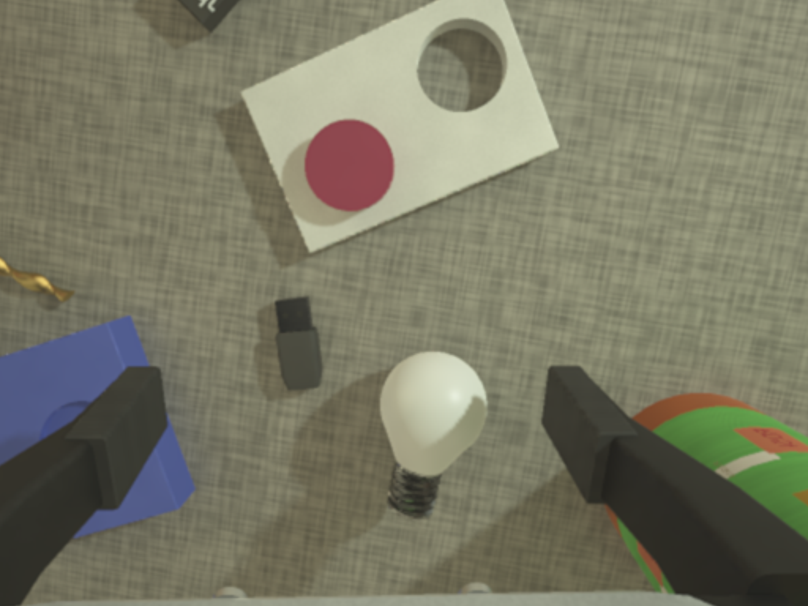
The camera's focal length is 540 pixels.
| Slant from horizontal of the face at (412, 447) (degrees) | 35 |
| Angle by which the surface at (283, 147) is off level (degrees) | 0 |
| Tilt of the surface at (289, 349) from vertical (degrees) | 90 |
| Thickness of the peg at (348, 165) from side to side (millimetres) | 30 |
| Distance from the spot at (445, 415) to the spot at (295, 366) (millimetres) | 59 |
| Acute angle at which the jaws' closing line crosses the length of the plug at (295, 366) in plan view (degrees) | 83 |
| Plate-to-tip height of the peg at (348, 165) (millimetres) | 7 |
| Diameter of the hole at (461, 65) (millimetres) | 30 |
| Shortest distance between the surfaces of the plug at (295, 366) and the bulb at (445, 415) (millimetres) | 25 |
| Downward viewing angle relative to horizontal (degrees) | 81 |
